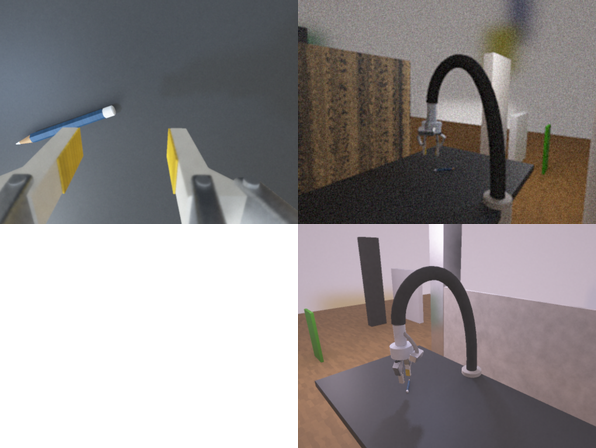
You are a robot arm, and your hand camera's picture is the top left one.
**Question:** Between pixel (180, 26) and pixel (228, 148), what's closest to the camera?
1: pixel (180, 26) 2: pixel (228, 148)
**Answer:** 1: pixel (180, 26)

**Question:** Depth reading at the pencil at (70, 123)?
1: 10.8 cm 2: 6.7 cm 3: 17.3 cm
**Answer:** 3: 17.3 cm

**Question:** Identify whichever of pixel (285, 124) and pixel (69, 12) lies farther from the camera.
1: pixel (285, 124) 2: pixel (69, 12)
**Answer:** 1: pixel (285, 124)

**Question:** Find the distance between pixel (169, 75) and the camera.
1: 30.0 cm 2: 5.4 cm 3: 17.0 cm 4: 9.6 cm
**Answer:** 3: 17.0 cm

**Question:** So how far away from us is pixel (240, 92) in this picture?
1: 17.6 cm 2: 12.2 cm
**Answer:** 1: 17.6 cm

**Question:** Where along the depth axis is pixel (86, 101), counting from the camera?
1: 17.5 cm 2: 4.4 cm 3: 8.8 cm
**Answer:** 1: 17.5 cm

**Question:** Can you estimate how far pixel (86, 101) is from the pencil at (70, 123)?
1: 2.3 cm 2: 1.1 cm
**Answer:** 1: 2.3 cm

